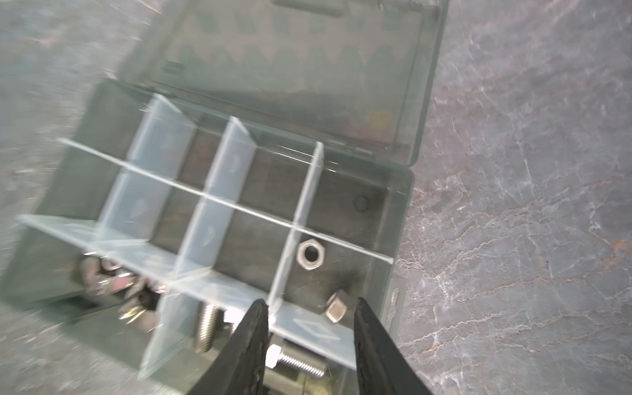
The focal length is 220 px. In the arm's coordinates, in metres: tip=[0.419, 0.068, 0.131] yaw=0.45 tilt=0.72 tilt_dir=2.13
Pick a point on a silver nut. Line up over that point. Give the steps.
Silver nut: at (339, 303)
Where the gripper would land: (320, 278)
Error right in the picture ≈ 0.016 m
Error up in the picture ≈ -0.015 m
Picture right, in the arm's axes = (cos(yaw), sin(yaw)) = (cos(0.45), sin(0.45)) = (0.900, 0.435)
Picture up, in the arm's axes = (-sin(yaw), cos(yaw)) = (-0.435, 0.900)
Move = error right × picture right + error up × picture up = 0.016 × (0.900, 0.435) + (-0.015) × (-0.435, 0.900) = (0.021, -0.007) m
New position = tip + move = (0.419, 0.068) + (0.021, -0.007) = (0.440, 0.061) m
Distance to move = √(0.021² + (-0.007)²) = 0.022 m
Lined up before moving (within 0.02 m)? 0.022 ≥ 0.02, so no
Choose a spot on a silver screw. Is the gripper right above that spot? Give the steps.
Silver screw: at (209, 314)
Where the gripper would land: (320, 278)
Error right in the picture ≈ -0.095 m
Error up in the picture ≈ -0.026 m
Picture right, in the arm's axes = (cos(yaw), sin(yaw)) = (cos(0.45), sin(0.45)) = (0.900, 0.435)
Picture up, in the arm's axes = (-sin(yaw), cos(yaw)) = (-0.435, 0.900)
Move = error right × picture right + error up × picture up = -0.095 × (0.900, 0.435) + (-0.026) × (-0.435, 0.900) = (-0.074, -0.065) m
New position = tip + move = (0.419, 0.068) + (-0.074, -0.065) = (0.345, 0.003) m
Distance to move = √((-0.074)² + (-0.065)²) = 0.098 m
Lined up (within 0.02 m)? 0.098 ≥ 0.02, so no
